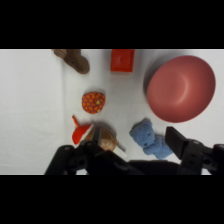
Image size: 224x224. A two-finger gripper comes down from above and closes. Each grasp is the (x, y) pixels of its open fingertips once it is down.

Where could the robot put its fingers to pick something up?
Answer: [[80, 93], [105, 109]]

